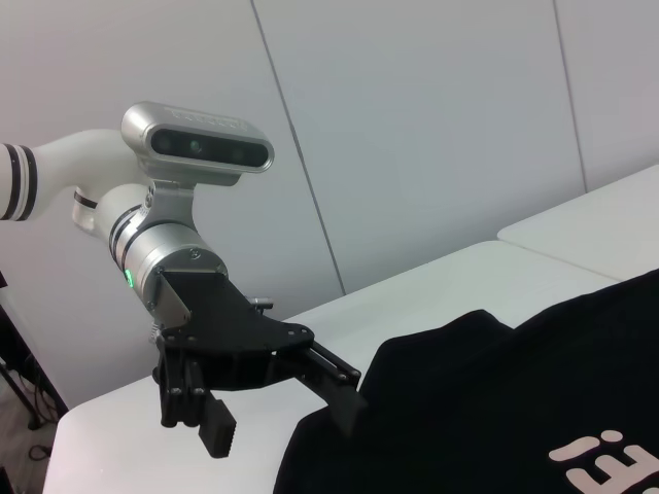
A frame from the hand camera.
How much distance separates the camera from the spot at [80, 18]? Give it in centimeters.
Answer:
71.2 cm.
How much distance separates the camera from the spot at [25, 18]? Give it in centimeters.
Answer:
69.6 cm.
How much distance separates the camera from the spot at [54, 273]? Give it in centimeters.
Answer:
77.6 cm.
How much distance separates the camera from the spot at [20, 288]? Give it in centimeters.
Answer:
77.0 cm.
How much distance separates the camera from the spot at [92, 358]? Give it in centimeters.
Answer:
81.9 cm.
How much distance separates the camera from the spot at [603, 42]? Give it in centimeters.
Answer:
88.6 cm.
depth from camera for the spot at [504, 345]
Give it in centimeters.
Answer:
It's about 56.7 cm away.
